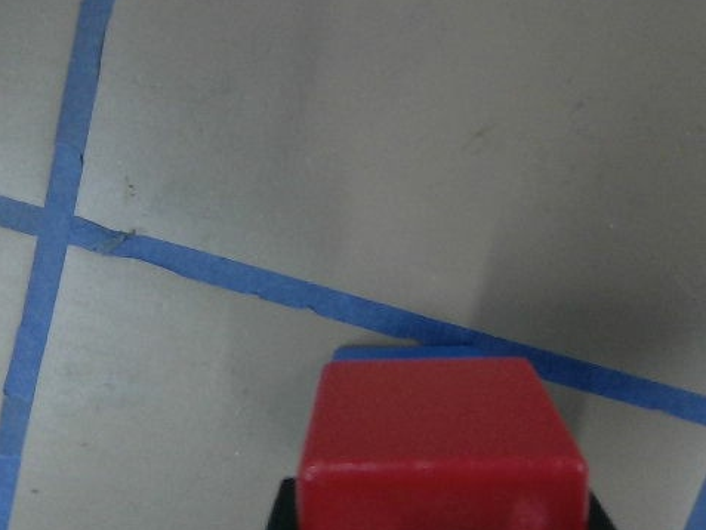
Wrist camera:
Check whether the distance from the camera to pixel x=187, y=22 exceeds 30 cm. Write 1 for yes and 0 for no.
=> 0
Camera distance of pixel x=353, y=96?
=> Approximately 21.5 cm.
From this vantage point, how far off is pixel x=428, y=95?
=> Approximately 21.3 cm.
Given 10 cm, is pixel x=93, y=114 nearer the camera than that? Write 1 for yes and 0 for no.
=> 0
Has pixel x=126, y=139 got more than 10 cm of space between it and the camera? Write 1 for yes and 0 for no.
=> 1
Measure the straight-line distance from pixel x=428, y=95 to pixel x=249, y=455.
=> Approximately 13.4 cm.
Let me know the depth of pixel x=478, y=15.
=> Approximately 20.8 cm.
Length of the straight line joining pixel x=187, y=22 and pixel x=126, y=139?
=> Approximately 4.1 cm.
